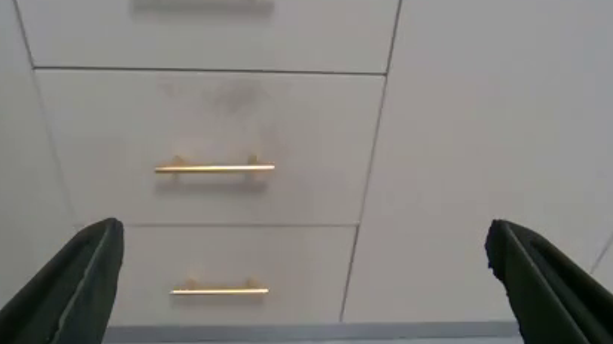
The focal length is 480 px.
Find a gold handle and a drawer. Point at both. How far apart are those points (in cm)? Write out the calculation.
Gold handle: at (190, 289), depth: about 82.3 cm
Drawer: at (131, 119), depth: about 60.6 cm
Difference in the image plane: about 23.9 cm
Depth difference = 82.3 - 60.6 = 21.7 cm
Distance = sqrt(difference in the image plane^2 + depth difference^2) = sqrt(23.9^2 + 21.7^2) = 32.3 cm
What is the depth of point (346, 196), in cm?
71.1
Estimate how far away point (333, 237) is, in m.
0.767
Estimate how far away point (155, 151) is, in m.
0.640
